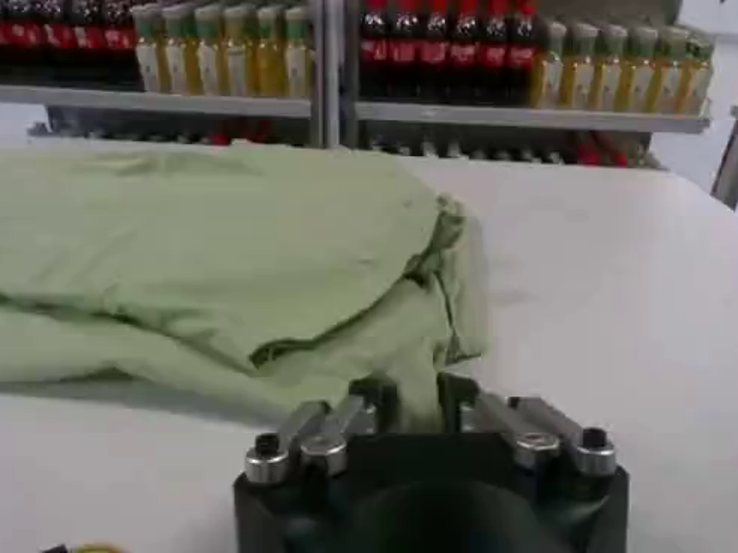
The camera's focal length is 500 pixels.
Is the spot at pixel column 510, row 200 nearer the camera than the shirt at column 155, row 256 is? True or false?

false

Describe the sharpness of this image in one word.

Blurry

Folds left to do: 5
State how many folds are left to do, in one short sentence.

There are 5 folds left to do.

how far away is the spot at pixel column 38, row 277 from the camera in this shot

32.3 cm

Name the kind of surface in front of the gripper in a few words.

A smooth white tabletop

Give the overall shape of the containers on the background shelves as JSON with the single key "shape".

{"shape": "cylindrical"}

